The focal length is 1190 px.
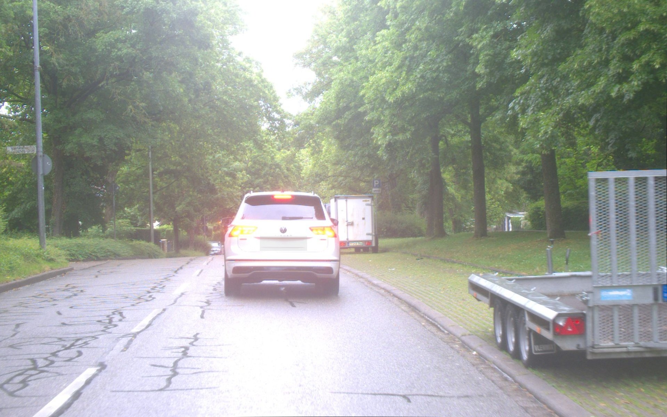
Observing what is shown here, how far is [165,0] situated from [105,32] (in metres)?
4.04

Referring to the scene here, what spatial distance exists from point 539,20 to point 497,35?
323 cm

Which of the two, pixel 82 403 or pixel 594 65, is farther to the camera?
pixel 594 65

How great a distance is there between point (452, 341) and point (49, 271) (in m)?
16.7

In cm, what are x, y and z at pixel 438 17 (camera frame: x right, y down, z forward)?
(248, -431, 2759)

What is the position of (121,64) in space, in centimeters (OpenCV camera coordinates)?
(-798, -530, 4528)

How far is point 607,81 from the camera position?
2010cm

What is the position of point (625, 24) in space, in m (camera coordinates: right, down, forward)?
(4.79, -2.91, 19.36)

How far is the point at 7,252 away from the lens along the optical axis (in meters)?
26.4

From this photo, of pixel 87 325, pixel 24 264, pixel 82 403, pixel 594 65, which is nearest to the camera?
pixel 82 403

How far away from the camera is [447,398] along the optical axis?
8.96m

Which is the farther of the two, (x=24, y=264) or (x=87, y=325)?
(x=24, y=264)

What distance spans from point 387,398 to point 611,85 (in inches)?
465

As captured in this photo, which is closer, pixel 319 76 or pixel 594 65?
pixel 594 65

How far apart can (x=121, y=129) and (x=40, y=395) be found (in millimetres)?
37221

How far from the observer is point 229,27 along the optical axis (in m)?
55.0

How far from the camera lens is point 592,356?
369 inches

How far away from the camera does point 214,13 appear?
51137 mm

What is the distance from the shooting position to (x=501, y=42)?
2562 centimetres

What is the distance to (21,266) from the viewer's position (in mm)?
26483

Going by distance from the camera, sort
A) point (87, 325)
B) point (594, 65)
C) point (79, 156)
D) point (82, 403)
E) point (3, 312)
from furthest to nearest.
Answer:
point (79, 156), point (594, 65), point (3, 312), point (87, 325), point (82, 403)

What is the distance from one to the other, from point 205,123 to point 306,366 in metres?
50.5

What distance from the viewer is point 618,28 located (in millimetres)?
19199
